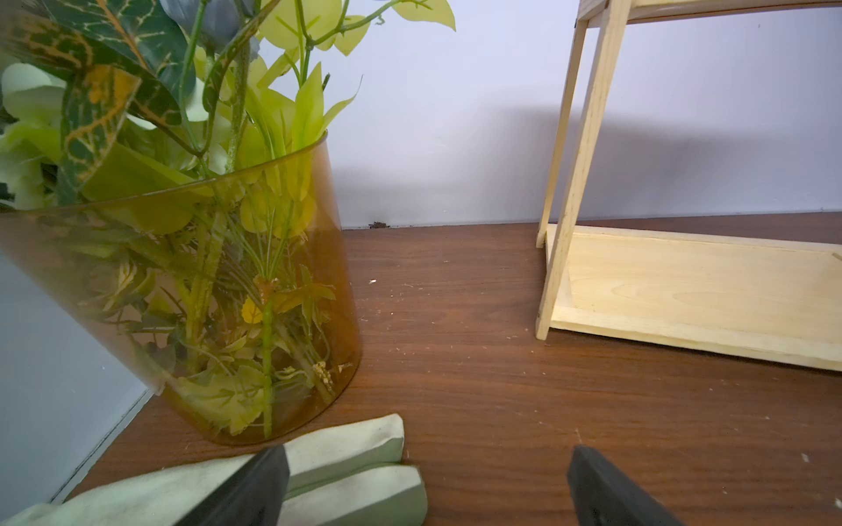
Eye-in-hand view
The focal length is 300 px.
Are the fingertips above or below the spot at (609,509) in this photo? above
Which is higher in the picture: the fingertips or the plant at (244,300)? the plant at (244,300)
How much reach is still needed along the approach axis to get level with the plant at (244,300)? 7.3 cm
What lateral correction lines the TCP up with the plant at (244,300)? 9.4 cm left
